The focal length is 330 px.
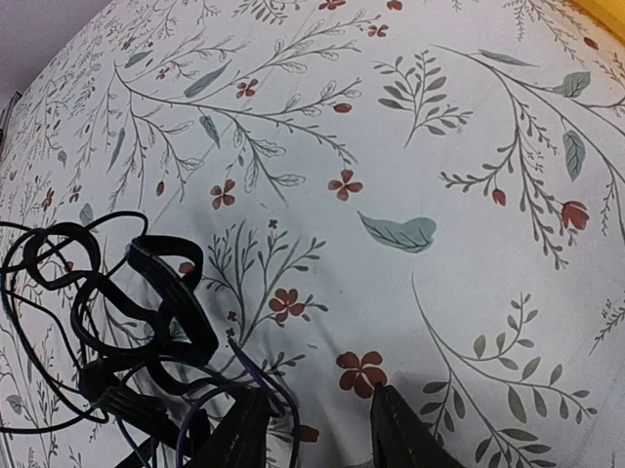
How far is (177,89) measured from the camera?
185 millimetres

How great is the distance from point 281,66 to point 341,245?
104 millimetres

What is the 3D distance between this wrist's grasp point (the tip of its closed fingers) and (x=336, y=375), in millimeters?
12

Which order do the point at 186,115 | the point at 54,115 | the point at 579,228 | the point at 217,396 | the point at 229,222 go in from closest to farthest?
the point at 579,228
the point at 217,396
the point at 229,222
the point at 186,115
the point at 54,115

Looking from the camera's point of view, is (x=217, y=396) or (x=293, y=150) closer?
(x=217, y=396)

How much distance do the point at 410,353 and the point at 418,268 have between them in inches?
1.11

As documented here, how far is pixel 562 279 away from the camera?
0.292ft

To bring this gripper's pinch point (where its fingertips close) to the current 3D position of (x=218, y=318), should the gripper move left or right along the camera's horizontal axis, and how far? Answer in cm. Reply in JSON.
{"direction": "left", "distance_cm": 3.9}

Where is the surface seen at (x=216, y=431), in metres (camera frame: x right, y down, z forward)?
(-0.023, 0.048, 0.068)

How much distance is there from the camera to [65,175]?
20.3 cm

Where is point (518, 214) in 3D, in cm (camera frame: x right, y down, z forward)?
(7.1, -0.6, 10.1)

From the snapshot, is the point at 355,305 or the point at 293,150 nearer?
the point at 355,305

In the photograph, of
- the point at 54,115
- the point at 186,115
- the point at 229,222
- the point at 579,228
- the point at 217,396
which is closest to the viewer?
the point at 579,228

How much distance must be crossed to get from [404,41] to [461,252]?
0.108 metres

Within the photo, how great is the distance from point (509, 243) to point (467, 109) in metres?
0.058

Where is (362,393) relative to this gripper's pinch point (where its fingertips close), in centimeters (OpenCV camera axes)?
(1.5, 0.0, 0.5)

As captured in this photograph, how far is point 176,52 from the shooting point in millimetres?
205

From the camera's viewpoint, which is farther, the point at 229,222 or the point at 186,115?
the point at 186,115

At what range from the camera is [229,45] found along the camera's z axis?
0.184 meters

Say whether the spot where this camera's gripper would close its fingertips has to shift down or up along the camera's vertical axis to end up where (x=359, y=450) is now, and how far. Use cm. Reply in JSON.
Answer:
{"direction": "down", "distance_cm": 1.9}

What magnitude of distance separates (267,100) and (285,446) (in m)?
0.150

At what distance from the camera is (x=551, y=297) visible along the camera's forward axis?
0.089 m

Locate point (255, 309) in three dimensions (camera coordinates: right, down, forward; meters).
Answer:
(-0.022, 0.029, 0.120)

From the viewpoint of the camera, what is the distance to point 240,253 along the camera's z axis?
130mm

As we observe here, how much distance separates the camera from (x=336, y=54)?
152 mm

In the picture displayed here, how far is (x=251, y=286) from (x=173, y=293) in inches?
1.20

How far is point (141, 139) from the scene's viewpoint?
179 mm
